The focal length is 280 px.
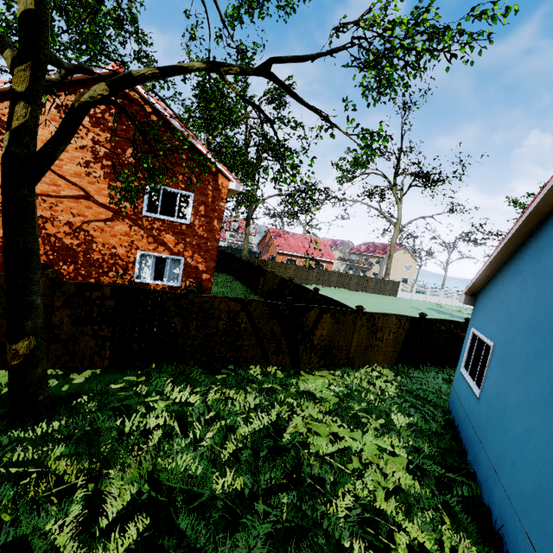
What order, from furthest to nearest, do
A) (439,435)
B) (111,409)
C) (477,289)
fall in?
(477,289)
(439,435)
(111,409)

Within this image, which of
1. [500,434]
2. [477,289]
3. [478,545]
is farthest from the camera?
[477,289]

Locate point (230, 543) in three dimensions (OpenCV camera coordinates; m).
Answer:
(-0.62, 3.58, 3.71)

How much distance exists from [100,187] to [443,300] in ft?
165

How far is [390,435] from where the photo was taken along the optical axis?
6930 mm

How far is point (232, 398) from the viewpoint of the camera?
295 inches

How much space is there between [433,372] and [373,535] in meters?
8.84

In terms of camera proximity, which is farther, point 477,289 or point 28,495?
point 477,289

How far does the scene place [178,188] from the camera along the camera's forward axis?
494 inches

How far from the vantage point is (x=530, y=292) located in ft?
18.1

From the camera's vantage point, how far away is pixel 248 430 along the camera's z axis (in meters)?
6.43

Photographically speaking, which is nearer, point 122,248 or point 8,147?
point 8,147

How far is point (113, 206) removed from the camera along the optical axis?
11.8 m

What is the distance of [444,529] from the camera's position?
181 inches

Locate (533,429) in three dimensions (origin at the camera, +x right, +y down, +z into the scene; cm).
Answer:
(413, 246, 444)

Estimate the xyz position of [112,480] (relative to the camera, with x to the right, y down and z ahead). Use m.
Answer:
(-2.55, 3.19, 4.31)

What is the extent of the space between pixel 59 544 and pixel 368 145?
912 cm

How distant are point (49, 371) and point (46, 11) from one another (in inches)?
298

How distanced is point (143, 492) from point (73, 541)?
1.26 metres

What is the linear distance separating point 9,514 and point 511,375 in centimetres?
863

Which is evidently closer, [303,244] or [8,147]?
[8,147]

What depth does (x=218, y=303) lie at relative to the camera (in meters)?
8.58

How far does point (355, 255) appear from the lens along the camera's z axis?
226 ft
